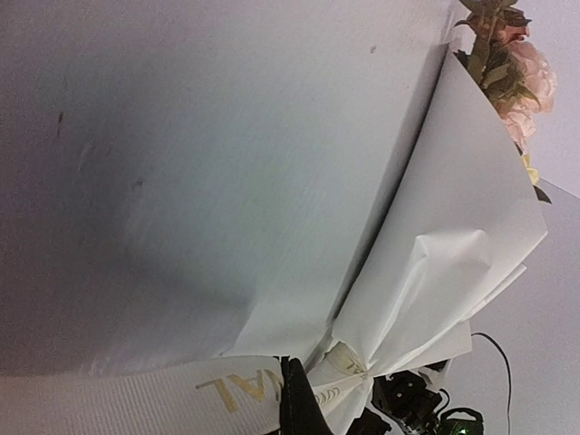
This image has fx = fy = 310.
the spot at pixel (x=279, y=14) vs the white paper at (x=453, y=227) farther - the white paper at (x=453, y=227)
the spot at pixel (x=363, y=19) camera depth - 3.1 inches
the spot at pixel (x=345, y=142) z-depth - 4.0 inches
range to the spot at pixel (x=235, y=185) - 2.6 inches
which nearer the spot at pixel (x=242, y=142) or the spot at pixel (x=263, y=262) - the spot at pixel (x=242, y=142)
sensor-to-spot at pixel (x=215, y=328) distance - 3.4 inches
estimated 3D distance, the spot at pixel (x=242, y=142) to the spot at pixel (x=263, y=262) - 1.6 inches
